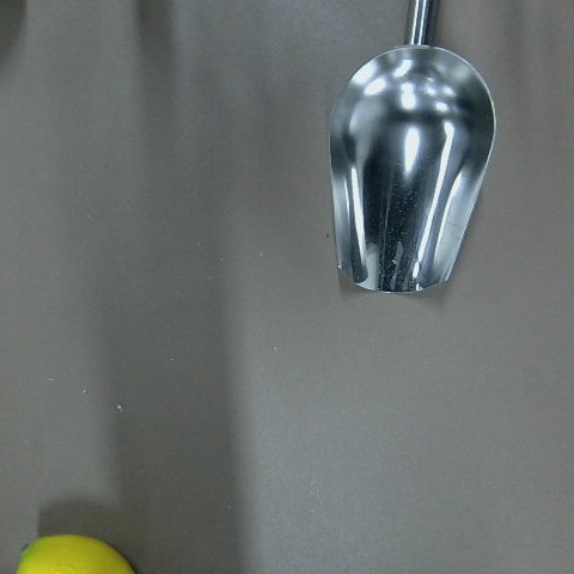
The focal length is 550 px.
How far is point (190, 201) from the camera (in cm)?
37.0
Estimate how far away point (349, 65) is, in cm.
36.3
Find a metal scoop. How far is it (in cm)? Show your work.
Pixel: (414, 114)
Opposite edges: (330, 145), (492, 145)
Apparent size = 492 - 330 = 162 px
Physical size: about 9.3 cm
Distance from the camera = focal length * physical size / apparent size = 550 * 9.3 / 162 = 31.6 cm
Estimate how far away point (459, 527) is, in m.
0.363
